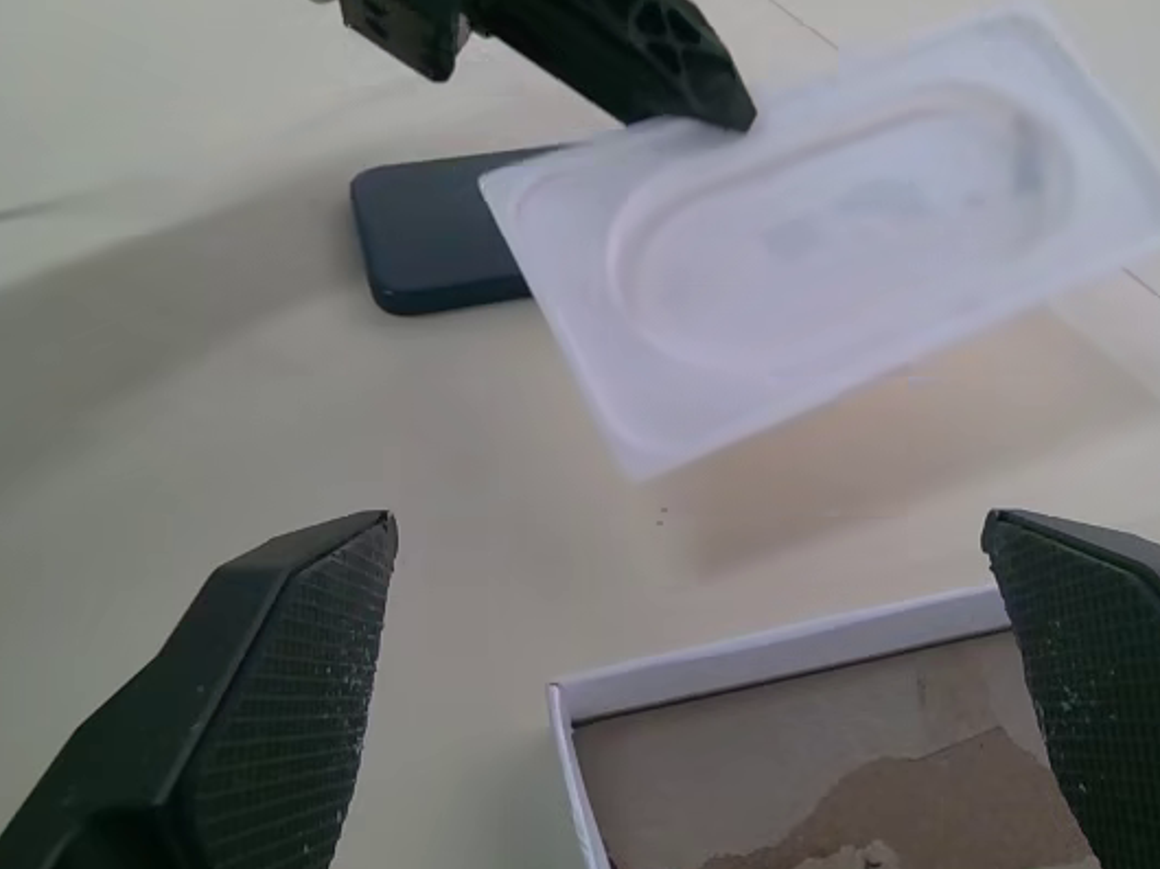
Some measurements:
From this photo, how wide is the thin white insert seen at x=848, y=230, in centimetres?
7.9 centimetres.

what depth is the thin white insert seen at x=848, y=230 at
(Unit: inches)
8.7 inches.

